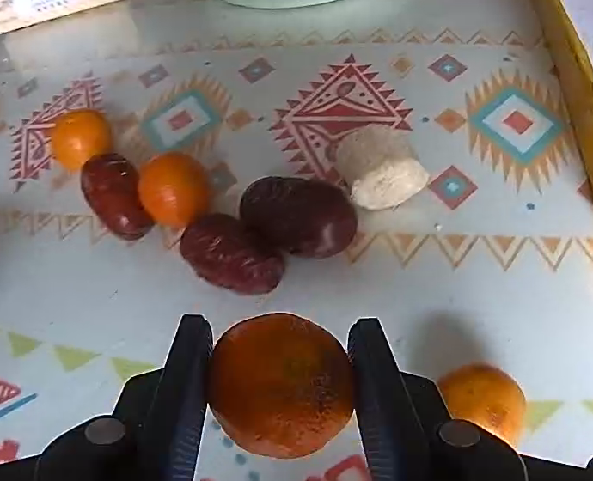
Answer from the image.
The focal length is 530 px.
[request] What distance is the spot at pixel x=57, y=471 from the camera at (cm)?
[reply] Around 6.8 cm.
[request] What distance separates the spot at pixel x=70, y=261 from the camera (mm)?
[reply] Around 244 mm.
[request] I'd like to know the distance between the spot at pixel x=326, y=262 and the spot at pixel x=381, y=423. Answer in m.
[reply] Around 0.132 m.
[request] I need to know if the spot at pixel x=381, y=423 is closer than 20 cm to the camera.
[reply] Yes.
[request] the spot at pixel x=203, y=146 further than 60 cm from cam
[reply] No.
